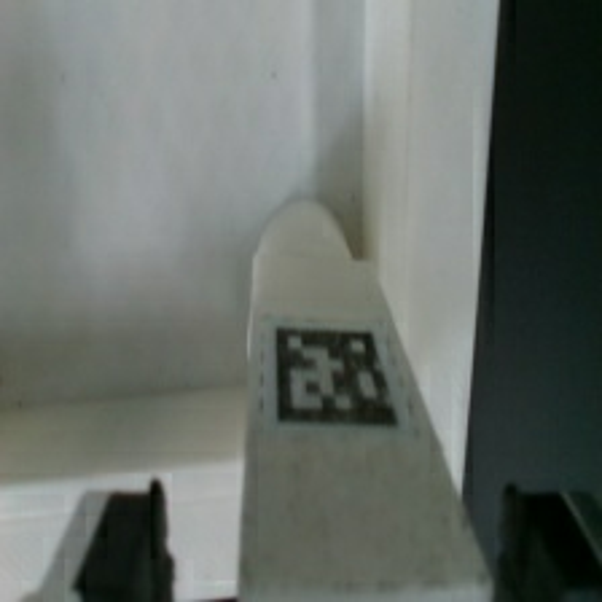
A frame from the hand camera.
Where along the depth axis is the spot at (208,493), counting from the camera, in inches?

4.8

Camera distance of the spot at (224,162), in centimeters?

12.8

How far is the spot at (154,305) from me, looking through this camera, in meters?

0.135

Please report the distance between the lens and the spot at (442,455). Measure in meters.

0.068

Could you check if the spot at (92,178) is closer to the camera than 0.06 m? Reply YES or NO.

NO

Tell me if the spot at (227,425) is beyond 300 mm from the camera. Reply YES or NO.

NO

